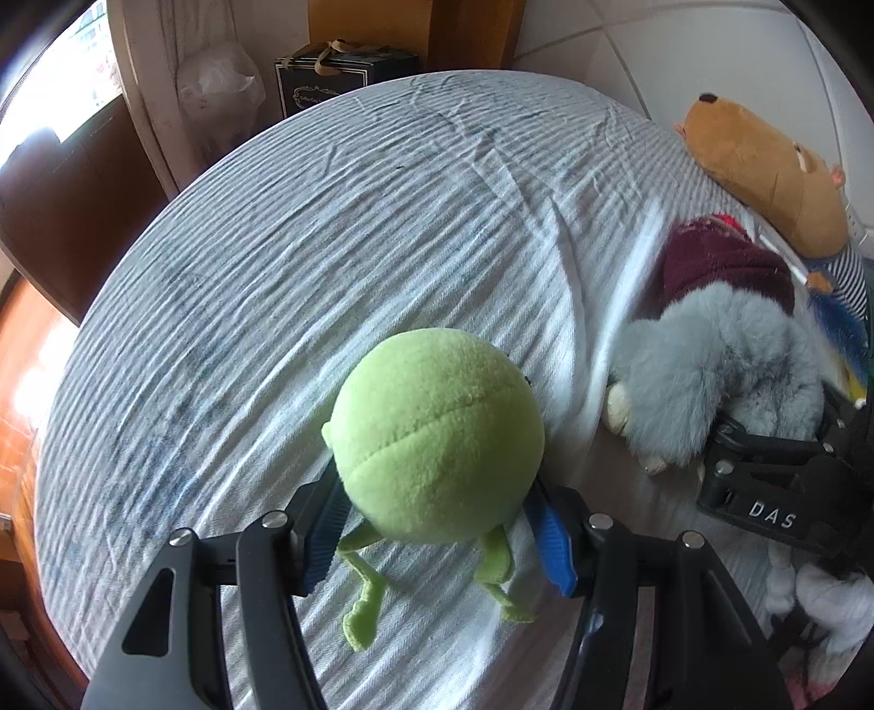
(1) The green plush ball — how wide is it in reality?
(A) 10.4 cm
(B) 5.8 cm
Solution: (B)
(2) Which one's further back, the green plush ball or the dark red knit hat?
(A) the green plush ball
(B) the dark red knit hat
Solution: (B)
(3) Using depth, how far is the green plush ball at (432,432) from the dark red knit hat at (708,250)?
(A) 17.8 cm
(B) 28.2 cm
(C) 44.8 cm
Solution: (A)
